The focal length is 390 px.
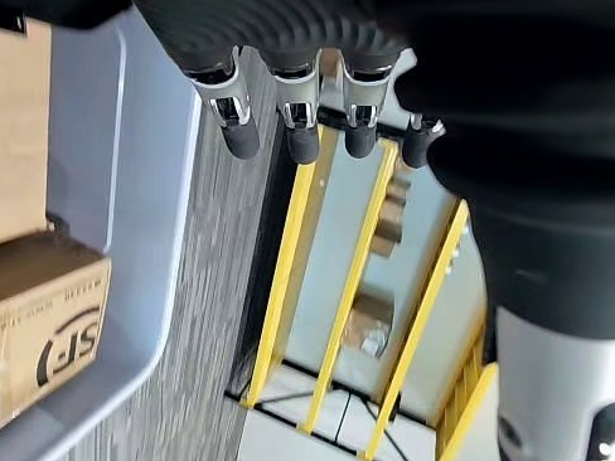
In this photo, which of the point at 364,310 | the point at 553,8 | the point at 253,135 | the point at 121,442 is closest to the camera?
the point at 553,8

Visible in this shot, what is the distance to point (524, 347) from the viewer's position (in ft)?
0.220

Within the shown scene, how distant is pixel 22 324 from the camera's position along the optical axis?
309 mm

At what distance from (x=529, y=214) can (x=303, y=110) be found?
12.5 cm

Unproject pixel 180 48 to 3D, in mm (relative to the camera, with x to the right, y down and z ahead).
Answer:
(-31, -45, 101)

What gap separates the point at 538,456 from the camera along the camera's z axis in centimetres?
7.2

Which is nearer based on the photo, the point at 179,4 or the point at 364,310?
the point at 179,4

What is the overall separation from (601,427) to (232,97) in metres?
0.134

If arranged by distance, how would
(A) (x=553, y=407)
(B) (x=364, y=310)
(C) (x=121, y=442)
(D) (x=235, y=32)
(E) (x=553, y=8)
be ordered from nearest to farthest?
(E) (x=553, y=8) → (A) (x=553, y=407) → (D) (x=235, y=32) → (C) (x=121, y=442) → (B) (x=364, y=310)

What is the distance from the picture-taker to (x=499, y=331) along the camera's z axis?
73 mm

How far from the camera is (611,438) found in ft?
0.212

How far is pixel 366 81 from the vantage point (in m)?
0.147

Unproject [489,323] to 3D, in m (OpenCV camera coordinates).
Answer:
(0.036, 0.018, 0.076)

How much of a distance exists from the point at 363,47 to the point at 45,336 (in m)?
0.352

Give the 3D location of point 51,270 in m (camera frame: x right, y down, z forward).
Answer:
(-0.207, 0.033, 0.335)

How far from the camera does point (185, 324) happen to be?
1.268m

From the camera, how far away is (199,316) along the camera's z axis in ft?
4.395

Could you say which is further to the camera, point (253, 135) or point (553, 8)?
point (253, 135)

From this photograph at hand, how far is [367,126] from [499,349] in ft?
0.421

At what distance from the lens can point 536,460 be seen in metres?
0.072

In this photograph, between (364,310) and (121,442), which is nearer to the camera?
(121,442)

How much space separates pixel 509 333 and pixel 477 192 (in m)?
0.027

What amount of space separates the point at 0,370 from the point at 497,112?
0.372 meters
